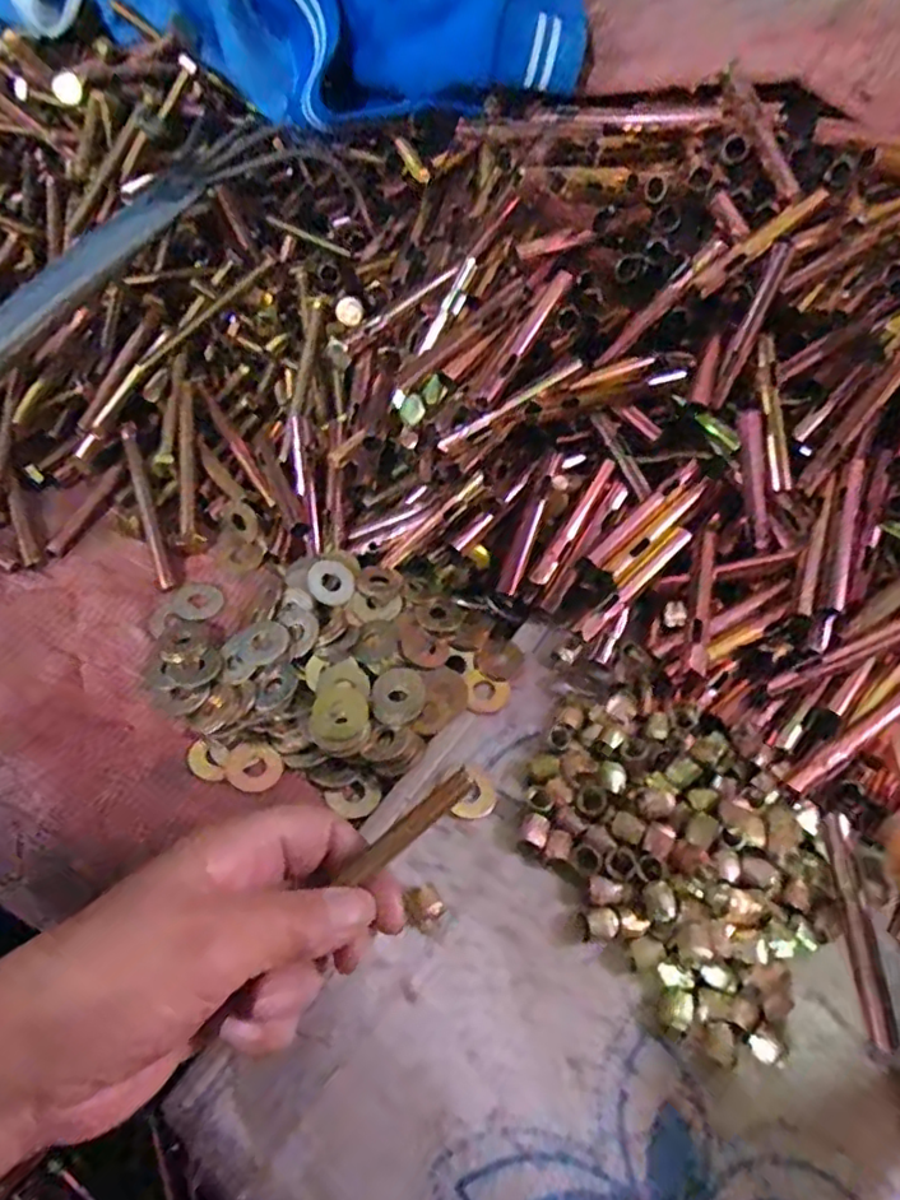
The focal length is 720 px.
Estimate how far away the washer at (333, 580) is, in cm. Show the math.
Endpoints: (306, 583), (355, 583)
Actual span ~ 2.5 cm
Span in the image = 355 - 306 = 49 px
Distance = focal length * actual span / span in the image = 720 * 2.5 / 49 = 36.7 cm
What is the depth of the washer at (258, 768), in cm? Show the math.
Endpoints: (224, 768), (284, 768)
Actual span ~ 2.7 cm
Span in the image = 284 - 224 = 60 px
Distance = focal length * actual span / span in the image = 720 * 2.7 / 60 = 32.4 cm
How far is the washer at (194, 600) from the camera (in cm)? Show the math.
Endpoints: (171, 602), (224, 602)
Actual span ~ 2.7 cm
Span in the image = 224 - 171 = 53 px
Distance = focal length * actual span / span in the image = 720 * 2.7 / 53 = 36.7 cm
